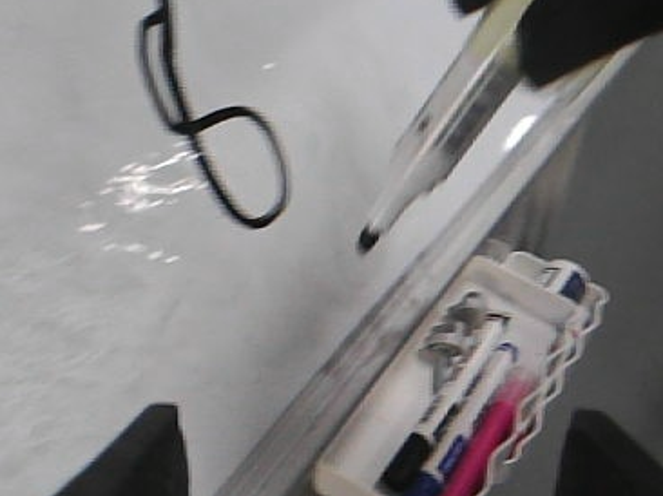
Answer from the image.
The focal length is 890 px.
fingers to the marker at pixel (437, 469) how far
38.7 centimetres
